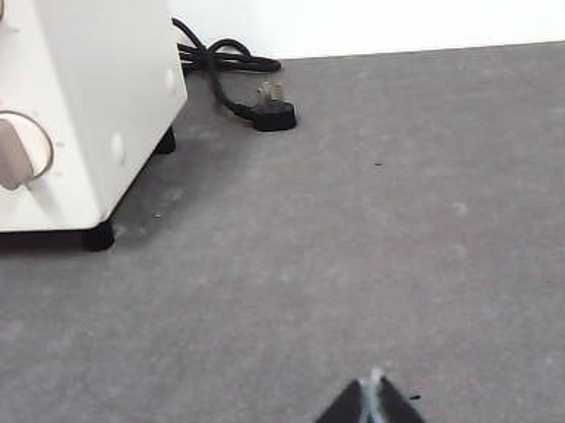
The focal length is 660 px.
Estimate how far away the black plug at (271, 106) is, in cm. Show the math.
Real span ≈ 3.4 cm
Endpoints: (253, 106), (293, 106)
Span in pixels = 293 − 253 = 40 px
Depth = focal length × real span / span in pixels = 660 × 3.4 / 40 = 56.1 cm
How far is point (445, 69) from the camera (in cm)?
67.3
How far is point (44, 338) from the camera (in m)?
0.336
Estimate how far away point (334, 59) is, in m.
0.717
